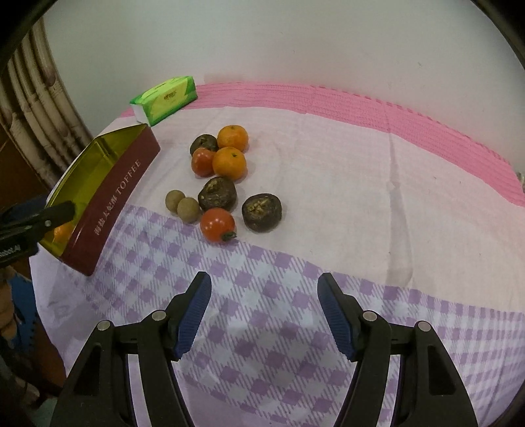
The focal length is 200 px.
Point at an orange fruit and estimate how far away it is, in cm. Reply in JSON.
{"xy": [228, 163], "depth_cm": 20.3}
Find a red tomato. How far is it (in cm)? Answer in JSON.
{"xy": [217, 223], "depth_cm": 16.8}
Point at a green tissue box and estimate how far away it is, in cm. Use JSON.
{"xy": [168, 97], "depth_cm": 32.7}
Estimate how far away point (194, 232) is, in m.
0.193
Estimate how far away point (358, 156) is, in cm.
23.2
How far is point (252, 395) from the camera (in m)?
0.111
